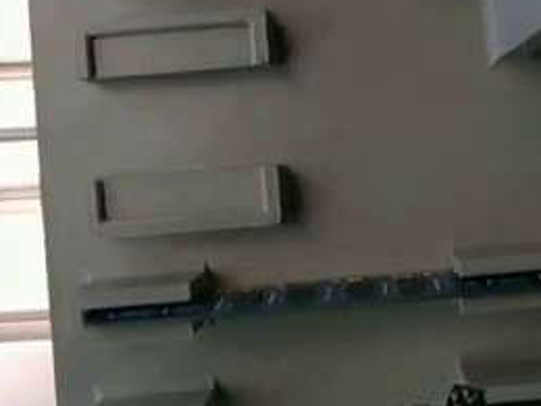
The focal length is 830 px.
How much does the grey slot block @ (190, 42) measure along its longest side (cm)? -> 5.6 cm.
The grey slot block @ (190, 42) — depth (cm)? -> 24.6 cm.
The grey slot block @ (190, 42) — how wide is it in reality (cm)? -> 1.7 cm.
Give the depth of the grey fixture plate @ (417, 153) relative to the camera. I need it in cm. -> 25.5 cm.
